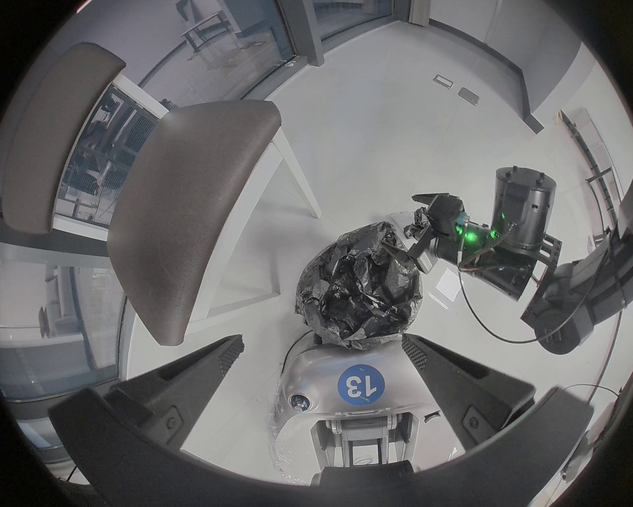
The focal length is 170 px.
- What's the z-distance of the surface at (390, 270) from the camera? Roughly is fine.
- 0.32 metres
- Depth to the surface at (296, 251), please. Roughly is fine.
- 0.61 metres
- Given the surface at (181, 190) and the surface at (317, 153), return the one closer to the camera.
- the surface at (181, 190)
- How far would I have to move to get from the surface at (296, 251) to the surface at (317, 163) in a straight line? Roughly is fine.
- 0.36 metres
